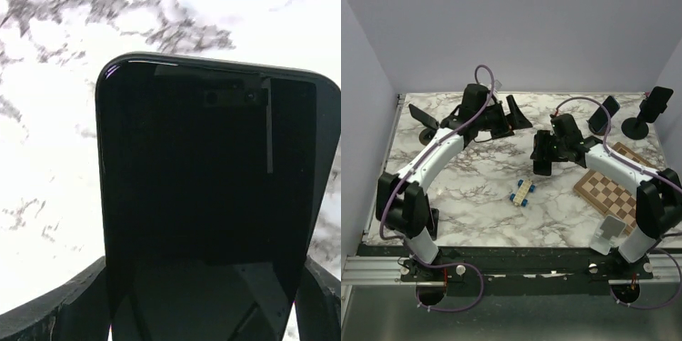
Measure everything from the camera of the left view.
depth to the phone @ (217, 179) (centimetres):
11.1
